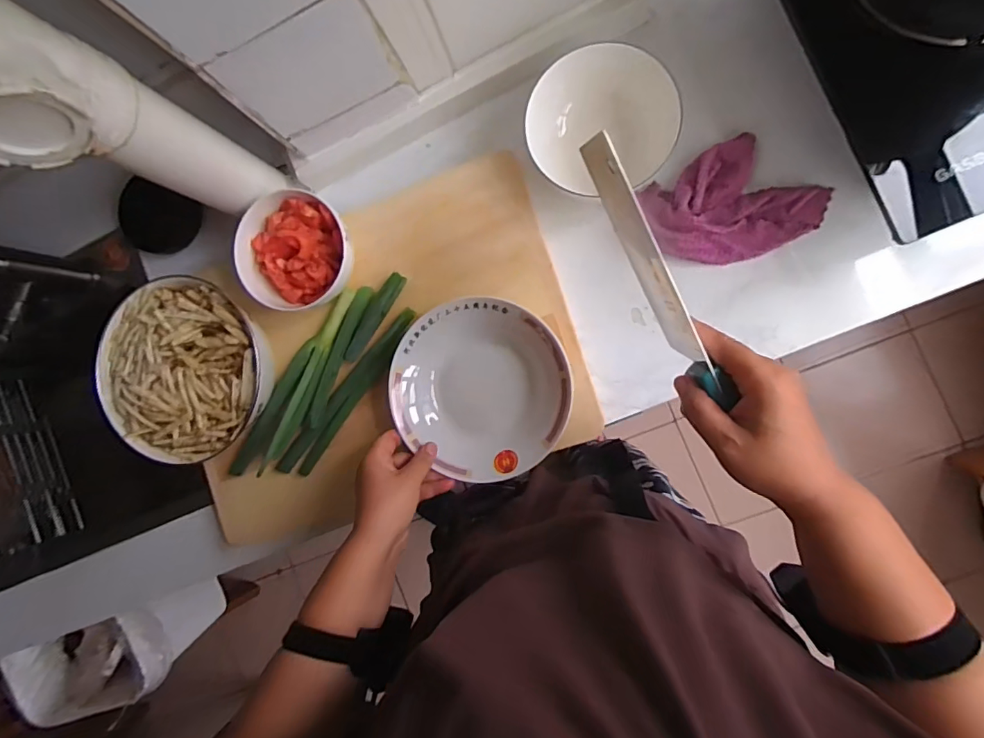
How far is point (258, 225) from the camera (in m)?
0.53
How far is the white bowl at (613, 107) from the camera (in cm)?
53.5
